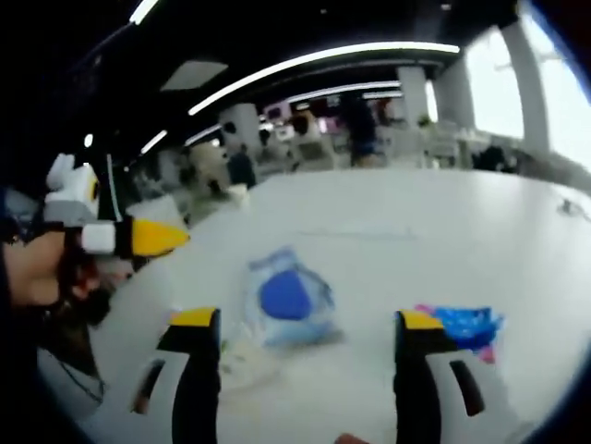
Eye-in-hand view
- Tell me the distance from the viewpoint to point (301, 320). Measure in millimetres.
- Approximately 245 mm.
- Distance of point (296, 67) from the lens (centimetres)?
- Approximately 385.4 cm.
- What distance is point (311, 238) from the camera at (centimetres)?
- Approximately 44.6 cm.
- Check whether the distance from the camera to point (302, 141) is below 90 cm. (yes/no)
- No.
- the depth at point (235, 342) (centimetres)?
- Approximately 17.0 cm.
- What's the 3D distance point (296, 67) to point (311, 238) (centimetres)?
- Approximately 534.5 cm.
